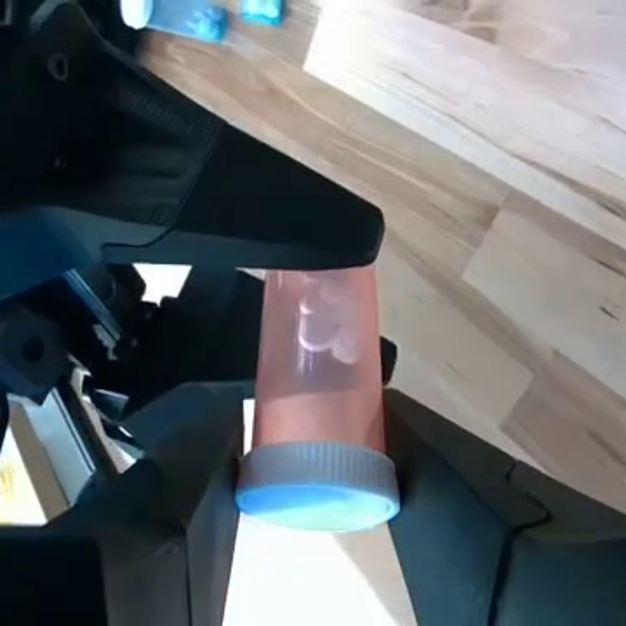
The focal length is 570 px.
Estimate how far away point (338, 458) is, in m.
0.09
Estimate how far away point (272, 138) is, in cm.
33.5
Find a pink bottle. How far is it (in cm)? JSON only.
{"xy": [319, 486], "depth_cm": 8.2}
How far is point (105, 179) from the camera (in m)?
0.11
